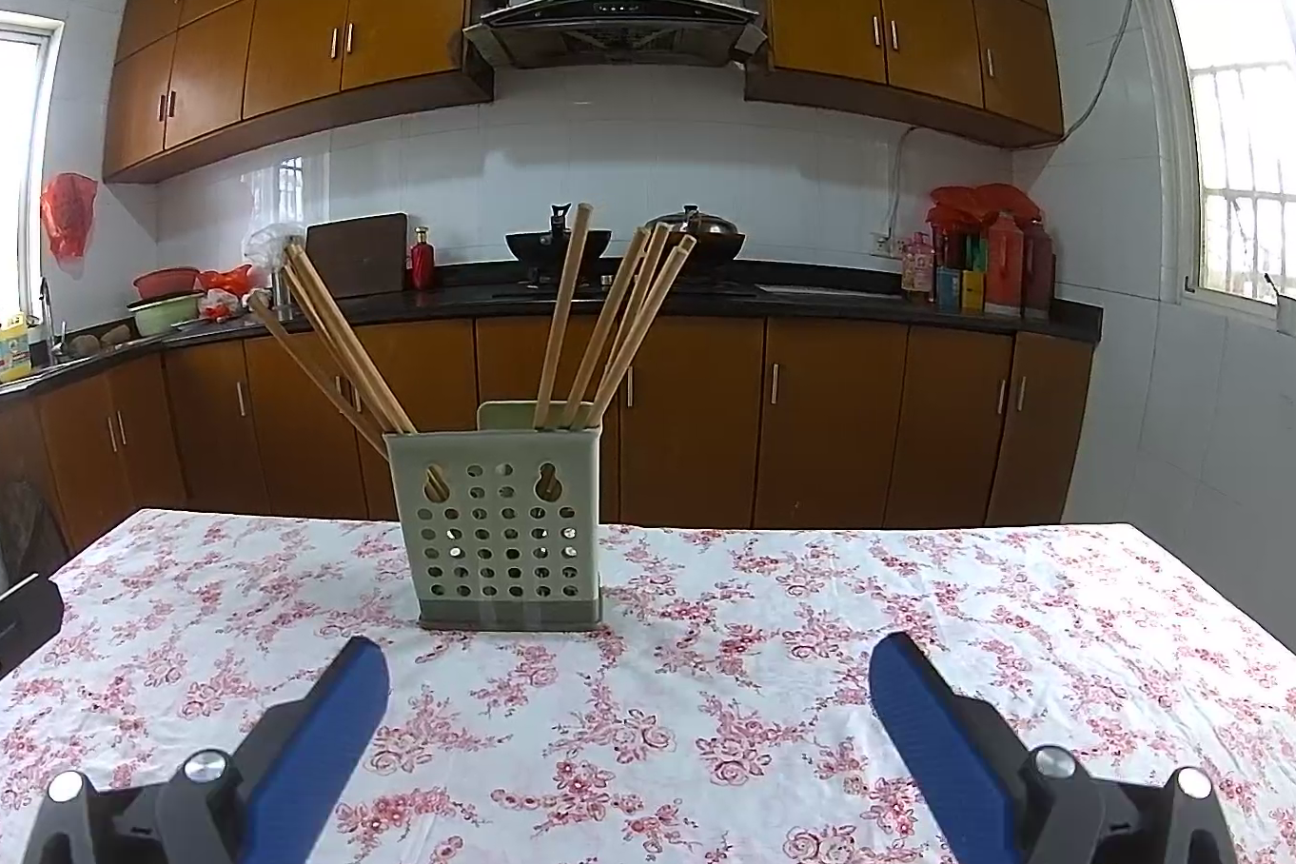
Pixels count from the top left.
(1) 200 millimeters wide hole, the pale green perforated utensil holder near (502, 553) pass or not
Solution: yep
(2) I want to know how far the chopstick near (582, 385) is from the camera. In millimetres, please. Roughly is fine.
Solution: 330
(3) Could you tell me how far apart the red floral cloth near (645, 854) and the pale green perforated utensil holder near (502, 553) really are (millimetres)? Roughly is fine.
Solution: 207
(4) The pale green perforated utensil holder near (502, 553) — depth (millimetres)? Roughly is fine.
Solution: 368
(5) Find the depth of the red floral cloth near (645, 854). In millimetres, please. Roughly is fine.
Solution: 225
